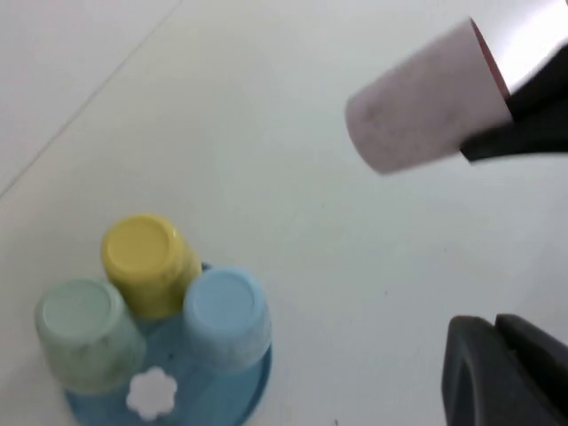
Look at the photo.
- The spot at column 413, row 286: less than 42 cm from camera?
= no
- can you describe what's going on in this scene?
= a dark gripper is near a pink cup-like object above a pale, plain surface. at the lower left, a yellow, a green and a blue cup-like object sit upside down on a round blue plate, along with a small white flower-shaped piece.
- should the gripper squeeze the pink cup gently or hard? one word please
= gently
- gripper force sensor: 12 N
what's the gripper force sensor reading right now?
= the gripper force sensor reads 12 N.
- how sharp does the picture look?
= it's a bit soft and blurry overall, though the objects are still easy to make out.
